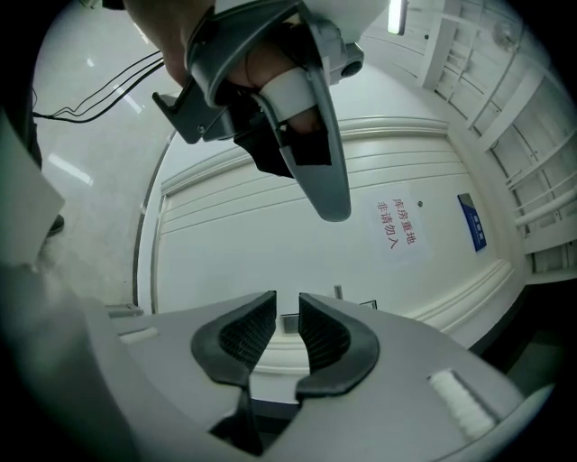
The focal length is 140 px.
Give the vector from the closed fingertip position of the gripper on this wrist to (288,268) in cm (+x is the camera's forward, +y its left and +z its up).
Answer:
(38.8, -1.0, -10.0)

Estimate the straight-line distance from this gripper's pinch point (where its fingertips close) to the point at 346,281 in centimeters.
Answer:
41.6

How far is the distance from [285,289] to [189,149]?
4.035 feet

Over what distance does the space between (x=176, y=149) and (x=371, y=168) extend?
156.9 cm

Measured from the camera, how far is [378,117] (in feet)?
1.840

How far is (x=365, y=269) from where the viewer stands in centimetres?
43.5

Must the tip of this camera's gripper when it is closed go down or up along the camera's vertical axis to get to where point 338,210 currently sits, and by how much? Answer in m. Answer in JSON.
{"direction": "up", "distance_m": 0.066}

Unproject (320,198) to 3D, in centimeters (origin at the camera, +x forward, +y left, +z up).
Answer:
(9.4, -2.3, 2.1)

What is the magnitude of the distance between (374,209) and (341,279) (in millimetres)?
299

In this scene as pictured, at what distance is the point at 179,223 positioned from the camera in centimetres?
70.1

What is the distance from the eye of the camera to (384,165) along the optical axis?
528 millimetres

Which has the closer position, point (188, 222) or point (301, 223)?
point (301, 223)

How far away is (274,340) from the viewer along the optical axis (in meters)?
0.405

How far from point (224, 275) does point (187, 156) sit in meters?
0.962

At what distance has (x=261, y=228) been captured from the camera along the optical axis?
0.566 m

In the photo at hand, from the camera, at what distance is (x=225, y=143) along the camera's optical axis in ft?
2.459

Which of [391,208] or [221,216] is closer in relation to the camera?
[391,208]

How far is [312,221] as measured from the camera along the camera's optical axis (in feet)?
1.734

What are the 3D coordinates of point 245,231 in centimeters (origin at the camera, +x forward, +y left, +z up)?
(58.0, 18.6, -1.8)

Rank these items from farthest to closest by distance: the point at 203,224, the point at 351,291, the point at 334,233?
1. the point at 203,224
2. the point at 334,233
3. the point at 351,291

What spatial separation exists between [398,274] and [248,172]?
81.1cm

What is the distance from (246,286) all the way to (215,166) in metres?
0.688

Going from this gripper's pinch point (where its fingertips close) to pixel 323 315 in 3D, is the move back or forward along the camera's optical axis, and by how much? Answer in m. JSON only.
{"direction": "back", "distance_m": 0.030}

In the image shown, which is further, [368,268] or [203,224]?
[203,224]

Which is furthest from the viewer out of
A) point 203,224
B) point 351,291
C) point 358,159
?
point 203,224

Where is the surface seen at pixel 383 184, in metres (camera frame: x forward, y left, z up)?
(0.506, -0.412, 0.185)

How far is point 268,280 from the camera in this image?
497 mm
